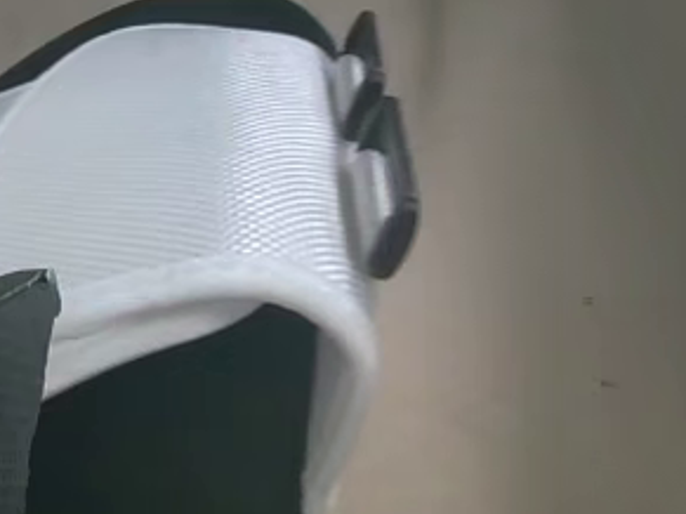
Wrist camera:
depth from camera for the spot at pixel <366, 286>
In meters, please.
I'd say 0.140 m.
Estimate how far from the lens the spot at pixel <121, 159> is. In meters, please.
Depth: 0.154 m.
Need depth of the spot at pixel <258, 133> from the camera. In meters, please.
0.155 m or so.
